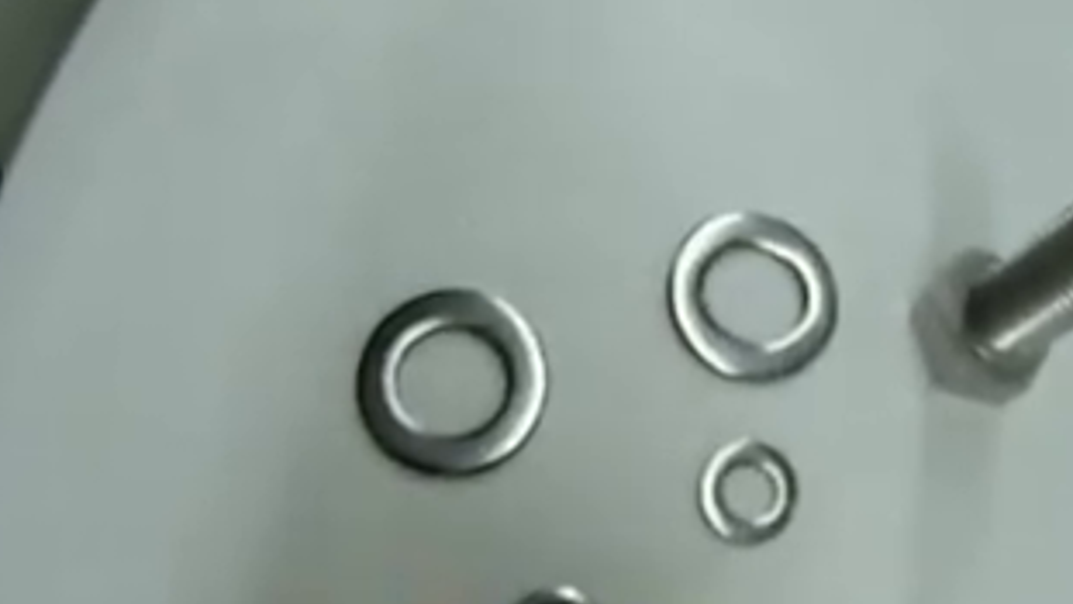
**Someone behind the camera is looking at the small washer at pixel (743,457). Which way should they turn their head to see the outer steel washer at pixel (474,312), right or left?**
left

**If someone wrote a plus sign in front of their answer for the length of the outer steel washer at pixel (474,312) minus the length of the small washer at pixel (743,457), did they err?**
no

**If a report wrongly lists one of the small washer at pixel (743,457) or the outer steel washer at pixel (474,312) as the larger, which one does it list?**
the small washer

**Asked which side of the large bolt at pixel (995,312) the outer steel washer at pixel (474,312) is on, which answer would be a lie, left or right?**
right

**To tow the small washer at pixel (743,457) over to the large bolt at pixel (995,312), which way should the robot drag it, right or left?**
right

